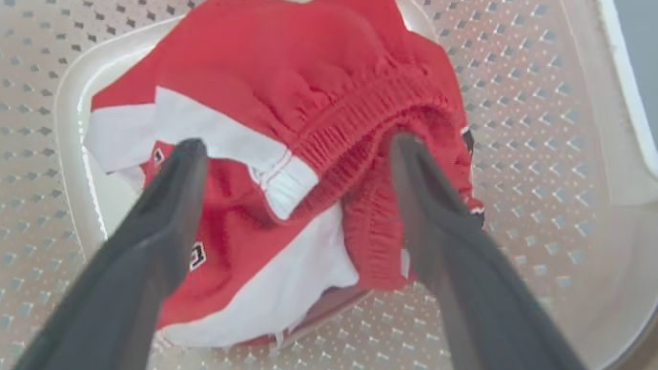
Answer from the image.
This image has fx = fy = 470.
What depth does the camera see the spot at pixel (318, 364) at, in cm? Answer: Looks like 24.2 centimeters.
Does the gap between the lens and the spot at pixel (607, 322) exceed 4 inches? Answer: yep
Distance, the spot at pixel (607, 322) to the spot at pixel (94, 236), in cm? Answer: My estimate is 26.2 centimeters.
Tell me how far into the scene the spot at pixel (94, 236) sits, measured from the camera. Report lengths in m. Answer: It's roughly 0.277 meters from the lens.
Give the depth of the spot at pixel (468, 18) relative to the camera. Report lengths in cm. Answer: 28.1 centimeters or so.
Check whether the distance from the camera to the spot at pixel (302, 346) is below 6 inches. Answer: nope
